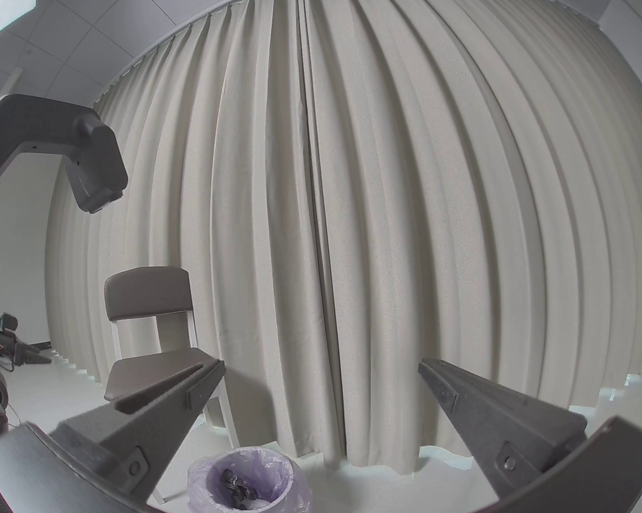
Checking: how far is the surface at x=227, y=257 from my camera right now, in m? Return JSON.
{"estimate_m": 0.728}

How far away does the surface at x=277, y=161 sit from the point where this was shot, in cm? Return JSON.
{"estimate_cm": 68.4}

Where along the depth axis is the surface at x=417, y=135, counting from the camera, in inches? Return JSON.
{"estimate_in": 23.5}

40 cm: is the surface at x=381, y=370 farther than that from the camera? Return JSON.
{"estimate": true}

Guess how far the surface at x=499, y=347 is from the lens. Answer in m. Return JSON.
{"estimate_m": 0.485}

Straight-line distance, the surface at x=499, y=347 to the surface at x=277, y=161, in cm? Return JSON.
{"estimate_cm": 91.6}

